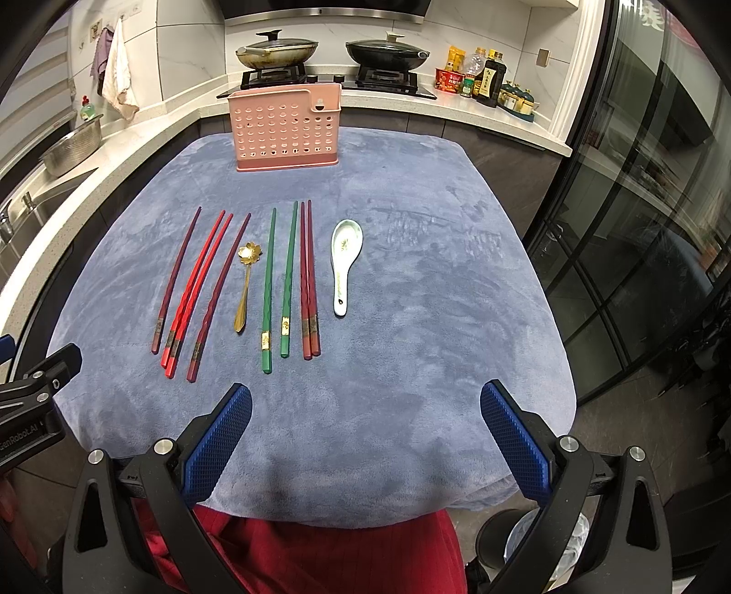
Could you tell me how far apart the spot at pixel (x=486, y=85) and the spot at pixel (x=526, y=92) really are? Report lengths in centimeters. 18.8 cm
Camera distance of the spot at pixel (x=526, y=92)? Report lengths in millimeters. 805 mm
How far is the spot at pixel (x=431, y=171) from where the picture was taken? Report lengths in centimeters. 47.8 cm
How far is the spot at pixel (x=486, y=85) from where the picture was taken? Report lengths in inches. 32.3 in
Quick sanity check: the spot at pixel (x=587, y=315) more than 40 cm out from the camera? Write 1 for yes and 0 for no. 1
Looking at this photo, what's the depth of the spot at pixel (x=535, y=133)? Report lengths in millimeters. 730 mm
